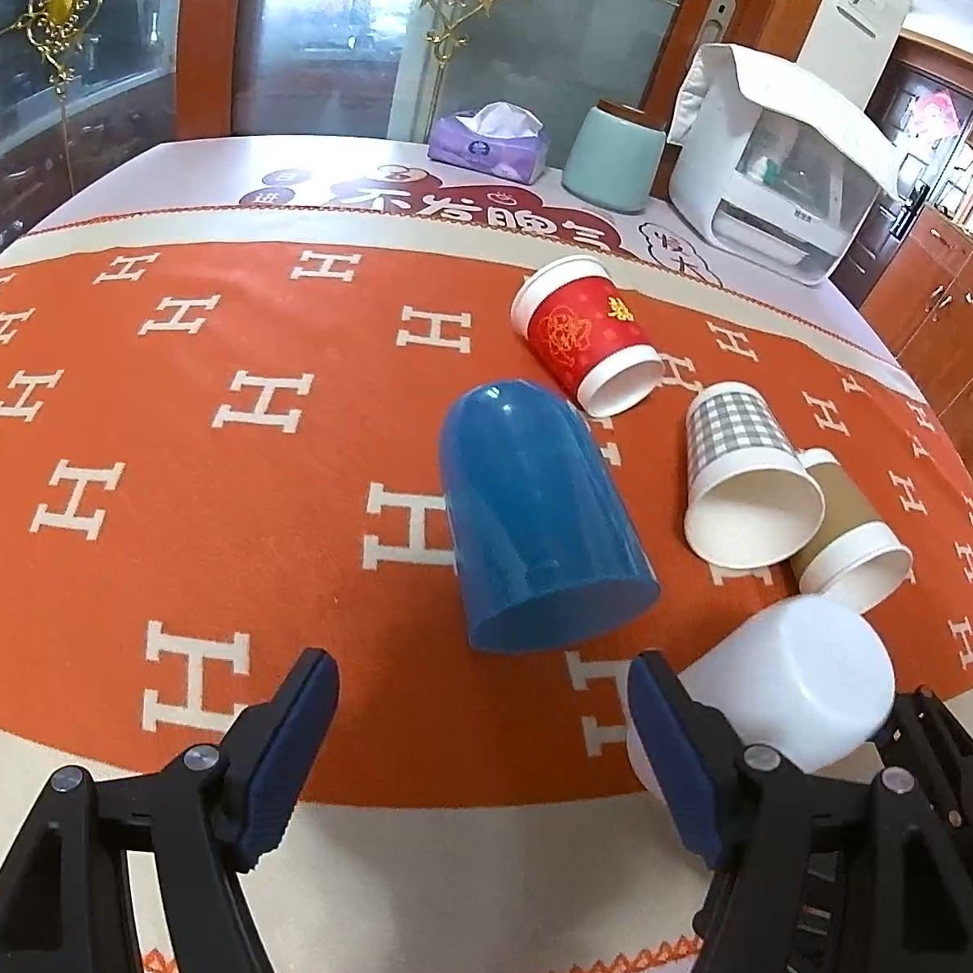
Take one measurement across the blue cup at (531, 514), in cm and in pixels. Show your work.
Actual span ≈ 6.6 cm
Edges: (451, 529), (620, 499)
Apparent span = √((620 − 451)² + (529 − 499)²) = 172 px
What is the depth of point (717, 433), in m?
0.242
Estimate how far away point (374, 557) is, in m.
0.217
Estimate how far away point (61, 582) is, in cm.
17.0
